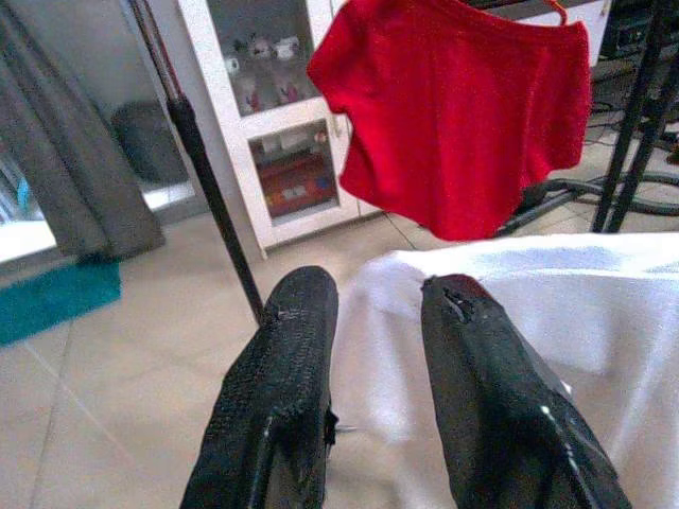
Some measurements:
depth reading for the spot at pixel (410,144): 73.0 cm
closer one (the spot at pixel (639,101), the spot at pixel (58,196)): the spot at pixel (639,101)
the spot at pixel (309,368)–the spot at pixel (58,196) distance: 136.0 cm
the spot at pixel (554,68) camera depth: 57.5 cm
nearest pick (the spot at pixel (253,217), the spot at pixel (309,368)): the spot at pixel (309,368)
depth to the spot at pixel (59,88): 106.8 cm
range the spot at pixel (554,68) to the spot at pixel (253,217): 87.5 cm
